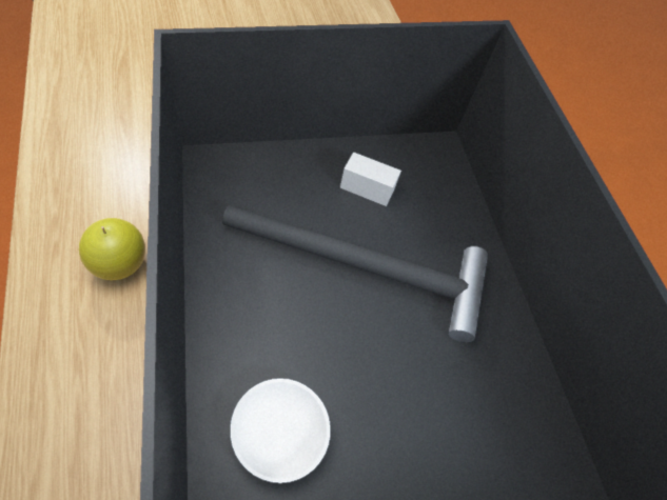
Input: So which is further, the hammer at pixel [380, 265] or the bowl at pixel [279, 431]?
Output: The hammer
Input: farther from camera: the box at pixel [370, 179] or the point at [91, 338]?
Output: The box at pixel [370, 179]
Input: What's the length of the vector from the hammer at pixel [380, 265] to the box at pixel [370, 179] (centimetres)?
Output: 11.4 cm
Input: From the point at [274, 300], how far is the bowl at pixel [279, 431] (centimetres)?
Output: 14.0 cm
